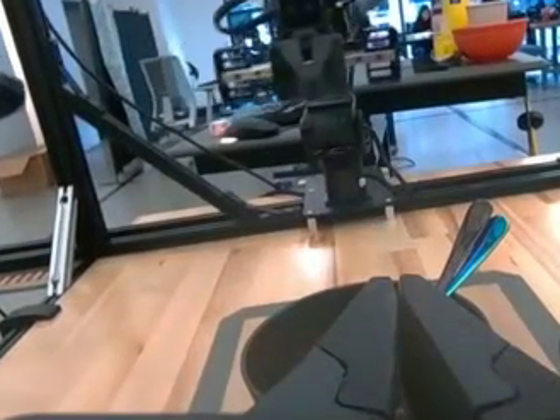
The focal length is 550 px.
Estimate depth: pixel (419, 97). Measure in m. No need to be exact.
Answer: 1.03 meters.
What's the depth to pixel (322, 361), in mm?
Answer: 69 millimeters.
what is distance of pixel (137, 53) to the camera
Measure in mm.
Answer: 5304 millimeters.
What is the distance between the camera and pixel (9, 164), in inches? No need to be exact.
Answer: 207 inches.
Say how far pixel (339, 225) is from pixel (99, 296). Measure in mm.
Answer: 310 millimeters.
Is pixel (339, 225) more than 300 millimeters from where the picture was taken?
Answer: Yes.
